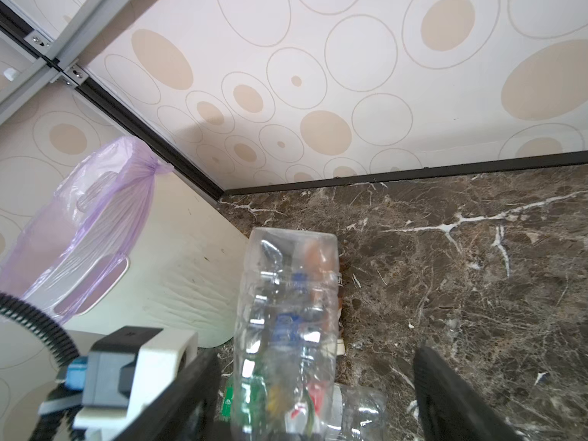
**Between point column 380, row 101 and point column 543, row 353, which is further from where the shot was taken? Answer in JSON.**
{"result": "point column 380, row 101"}

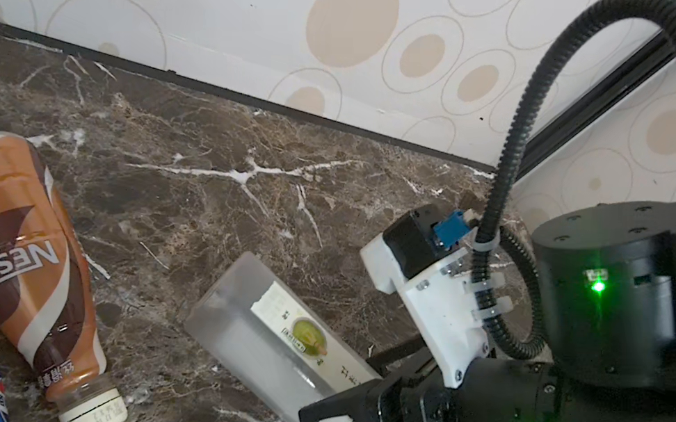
**Between point column 201, row 42 and point column 178, row 331, which is further from where the shot was taken? Answer in JSON.**
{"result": "point column 201, row 42"}

